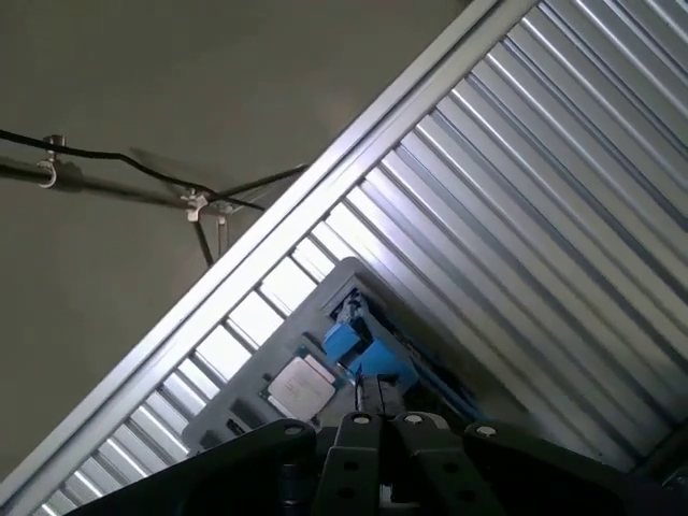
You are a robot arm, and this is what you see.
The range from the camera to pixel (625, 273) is 33.8 cm.
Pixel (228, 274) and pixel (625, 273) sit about 32.3 cm from each other.
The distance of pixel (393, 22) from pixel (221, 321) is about 104.7 cm.
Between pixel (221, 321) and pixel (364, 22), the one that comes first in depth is pixel (221, 321).
